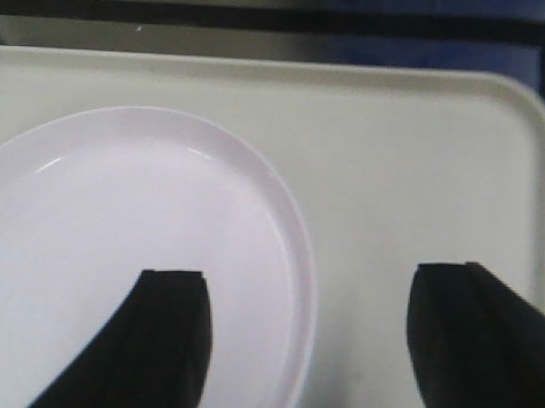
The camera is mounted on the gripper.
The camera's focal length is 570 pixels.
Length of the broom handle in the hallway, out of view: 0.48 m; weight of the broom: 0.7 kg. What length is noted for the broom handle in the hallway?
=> 0.48 m
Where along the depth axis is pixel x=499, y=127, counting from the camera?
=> 9.9 inches
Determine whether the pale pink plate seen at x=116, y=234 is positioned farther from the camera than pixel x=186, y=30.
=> no
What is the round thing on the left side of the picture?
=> It's a pale, pinkish-white plate.
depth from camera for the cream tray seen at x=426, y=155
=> 9.9 inches
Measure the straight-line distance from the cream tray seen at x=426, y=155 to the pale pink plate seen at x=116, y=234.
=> 5.6 inches
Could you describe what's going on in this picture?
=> A smooth, pale pinkish plate sits on a cream tray with rounded corners, seen up close. Two dark gripper fingers reach in from the bottom edge, and a dark strip with some deep blue runs along the top.
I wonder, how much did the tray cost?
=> I can't tell the tray's price from a photo.
